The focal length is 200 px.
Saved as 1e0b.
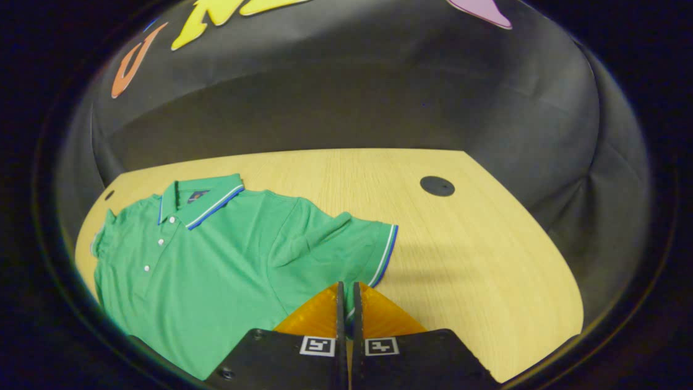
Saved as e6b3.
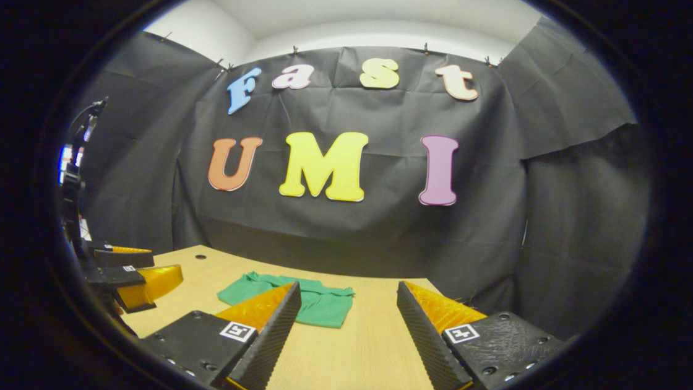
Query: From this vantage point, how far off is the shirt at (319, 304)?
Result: 499mm
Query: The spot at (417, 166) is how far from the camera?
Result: 714mm
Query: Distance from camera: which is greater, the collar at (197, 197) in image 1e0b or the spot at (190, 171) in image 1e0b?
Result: the spot at (190, 171) in image 1e0b
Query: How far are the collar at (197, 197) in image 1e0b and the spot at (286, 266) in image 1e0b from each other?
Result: 207mm
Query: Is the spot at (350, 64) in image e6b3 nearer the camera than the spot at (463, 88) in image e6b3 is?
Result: no
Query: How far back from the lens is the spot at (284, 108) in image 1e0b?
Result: 297mm
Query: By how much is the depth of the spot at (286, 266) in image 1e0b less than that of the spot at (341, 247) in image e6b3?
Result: 580mm
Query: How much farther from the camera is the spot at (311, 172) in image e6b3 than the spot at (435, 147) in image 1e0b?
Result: 424mm
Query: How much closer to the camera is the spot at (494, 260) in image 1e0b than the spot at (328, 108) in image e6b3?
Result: 678mm
